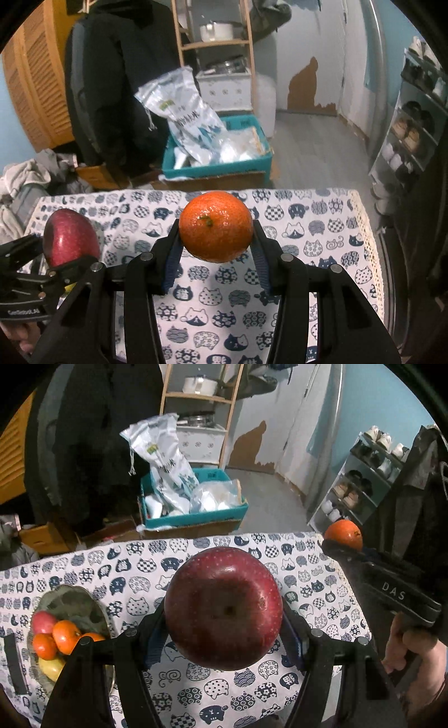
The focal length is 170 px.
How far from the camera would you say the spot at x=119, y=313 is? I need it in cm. 22.1 cm
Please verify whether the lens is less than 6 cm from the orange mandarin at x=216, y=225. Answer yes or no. no
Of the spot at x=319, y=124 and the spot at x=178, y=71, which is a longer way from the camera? the spot at x=319, y=124
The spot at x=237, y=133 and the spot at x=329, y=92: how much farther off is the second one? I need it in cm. 72.1 cm
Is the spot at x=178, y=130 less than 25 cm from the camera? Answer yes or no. no
